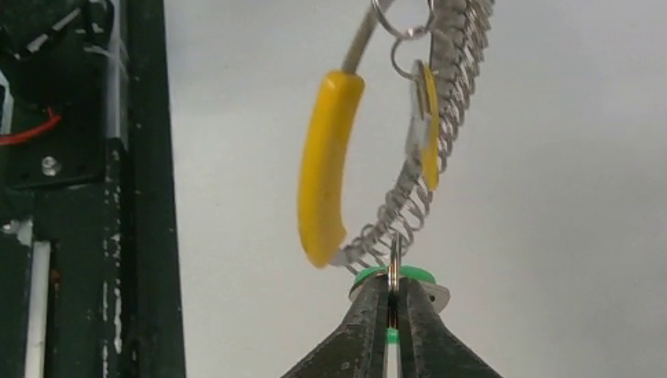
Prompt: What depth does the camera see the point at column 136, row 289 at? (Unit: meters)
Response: 0.433 m

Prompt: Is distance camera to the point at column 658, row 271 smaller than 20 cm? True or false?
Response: False

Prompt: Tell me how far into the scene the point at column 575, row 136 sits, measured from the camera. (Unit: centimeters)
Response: 49.5 cm

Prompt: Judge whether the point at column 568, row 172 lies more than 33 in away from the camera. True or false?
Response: False

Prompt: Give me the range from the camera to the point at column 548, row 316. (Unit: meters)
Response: 0.405 m

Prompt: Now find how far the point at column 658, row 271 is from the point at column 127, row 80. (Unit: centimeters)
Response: 46.8 cm

